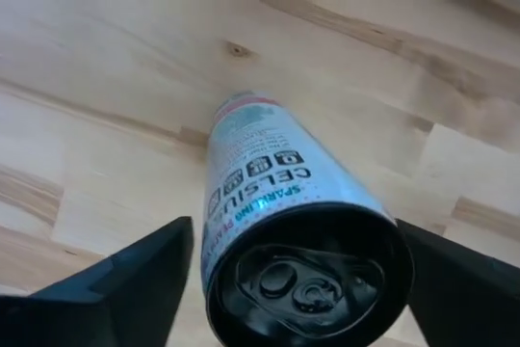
depth at the can: 0.088m
the can lateral displacement: right by 0.003m
